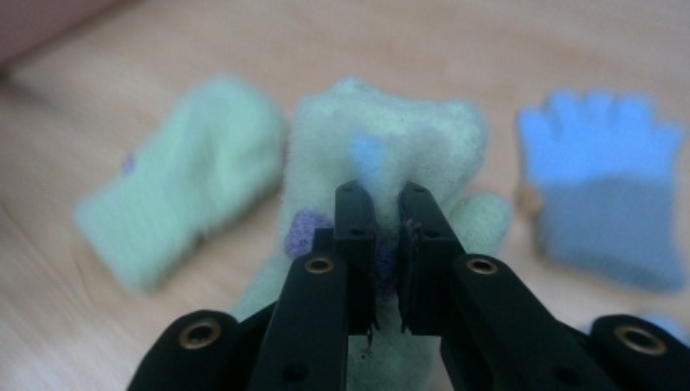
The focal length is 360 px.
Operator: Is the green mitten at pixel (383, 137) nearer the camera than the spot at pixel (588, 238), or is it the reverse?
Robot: Closer: the green mitten at pixel (383, 137)
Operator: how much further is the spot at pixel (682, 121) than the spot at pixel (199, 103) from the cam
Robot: Around 2.9 centimeters, I think.
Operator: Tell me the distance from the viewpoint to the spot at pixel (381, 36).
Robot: It's about 26.6 centimeters away.
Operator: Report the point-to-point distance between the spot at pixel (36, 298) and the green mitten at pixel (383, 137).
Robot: About 17.1 centimeters.
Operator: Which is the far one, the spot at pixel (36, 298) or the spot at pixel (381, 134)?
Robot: The spot at pixel (36, 298) is farther.
